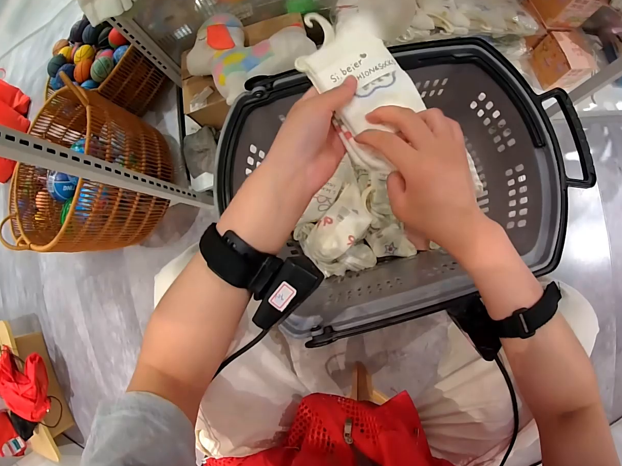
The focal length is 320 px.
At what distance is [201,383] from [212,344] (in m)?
0.044

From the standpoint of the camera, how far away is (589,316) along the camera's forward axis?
24.6 centimetres

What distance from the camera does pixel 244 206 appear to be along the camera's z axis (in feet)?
0.801

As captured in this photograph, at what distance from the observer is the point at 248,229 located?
0.244 meters

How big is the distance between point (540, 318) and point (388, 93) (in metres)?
0.242

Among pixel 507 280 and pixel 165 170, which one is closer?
pixel 507 280

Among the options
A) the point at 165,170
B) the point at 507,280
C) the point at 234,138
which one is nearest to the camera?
the point at 507,280

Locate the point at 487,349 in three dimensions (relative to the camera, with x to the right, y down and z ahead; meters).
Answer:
(0.168, 0.115, 0.258)

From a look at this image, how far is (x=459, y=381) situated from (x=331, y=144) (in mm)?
324

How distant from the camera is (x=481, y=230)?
23.3 cm

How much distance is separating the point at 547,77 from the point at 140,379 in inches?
37.99

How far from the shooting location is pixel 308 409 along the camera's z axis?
0.343 metres

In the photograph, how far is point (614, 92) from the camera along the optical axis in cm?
54.6

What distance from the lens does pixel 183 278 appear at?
257 millimetres

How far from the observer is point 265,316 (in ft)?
0.852

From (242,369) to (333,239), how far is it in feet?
1.085

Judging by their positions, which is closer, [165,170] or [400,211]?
[400,211]

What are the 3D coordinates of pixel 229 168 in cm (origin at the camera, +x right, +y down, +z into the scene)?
(-11.7, -9.0, 43.0)

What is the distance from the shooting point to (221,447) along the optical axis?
12.76 inches

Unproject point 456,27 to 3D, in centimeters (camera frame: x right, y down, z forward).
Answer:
(24.9, -39.2, 45.5)

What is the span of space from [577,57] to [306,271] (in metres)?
0.798

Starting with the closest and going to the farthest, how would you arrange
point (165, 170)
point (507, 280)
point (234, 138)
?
point (507, 280) → point (234, 138) → point (165, 170)

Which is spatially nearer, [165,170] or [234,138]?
[234,138]
